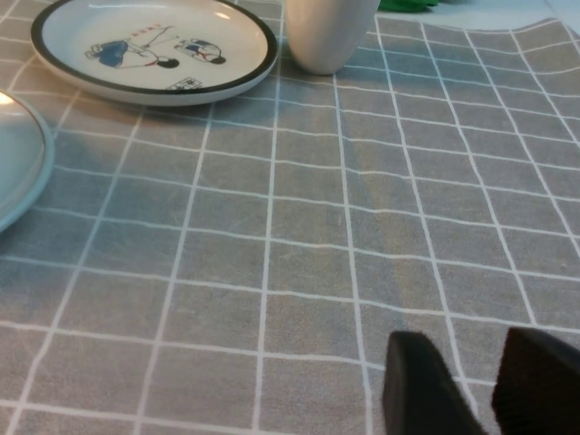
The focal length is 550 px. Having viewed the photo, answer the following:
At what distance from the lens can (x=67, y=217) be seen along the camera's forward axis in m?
0.30

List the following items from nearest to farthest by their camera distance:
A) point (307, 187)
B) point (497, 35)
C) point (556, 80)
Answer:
1. point (307, 187)
2. point (556, 80)
3. point (497, 35)

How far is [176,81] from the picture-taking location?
0.42 m

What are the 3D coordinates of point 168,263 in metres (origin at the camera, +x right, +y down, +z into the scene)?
(-0.065, 0.025, 0.291)

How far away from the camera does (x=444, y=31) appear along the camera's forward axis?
577 mm

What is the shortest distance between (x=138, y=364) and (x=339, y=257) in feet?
0.42

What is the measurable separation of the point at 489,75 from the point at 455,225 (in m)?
0.23

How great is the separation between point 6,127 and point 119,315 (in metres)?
0.15

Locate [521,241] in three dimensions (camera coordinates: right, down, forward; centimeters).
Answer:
(14.5, 1.5, 35.2)

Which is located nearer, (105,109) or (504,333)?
(504,333)

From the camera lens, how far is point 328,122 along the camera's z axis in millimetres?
420

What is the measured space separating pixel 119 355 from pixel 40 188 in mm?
108

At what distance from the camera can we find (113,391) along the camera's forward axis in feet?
0.76

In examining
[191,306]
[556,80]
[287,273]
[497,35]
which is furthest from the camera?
[497,35]

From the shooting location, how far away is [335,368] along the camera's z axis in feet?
0.85

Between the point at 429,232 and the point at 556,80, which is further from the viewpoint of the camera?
the point at 556,80

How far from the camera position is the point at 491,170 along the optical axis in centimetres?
40.4

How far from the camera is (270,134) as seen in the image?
39.7 centimetres

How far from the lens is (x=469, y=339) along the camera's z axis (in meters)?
0.29

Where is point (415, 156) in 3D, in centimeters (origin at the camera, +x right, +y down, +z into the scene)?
(9.1, -4.5, 40.5)

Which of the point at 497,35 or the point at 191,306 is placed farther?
the point at 497,35

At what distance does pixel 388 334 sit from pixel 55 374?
158 millimetres

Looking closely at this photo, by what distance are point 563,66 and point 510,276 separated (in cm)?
31.2
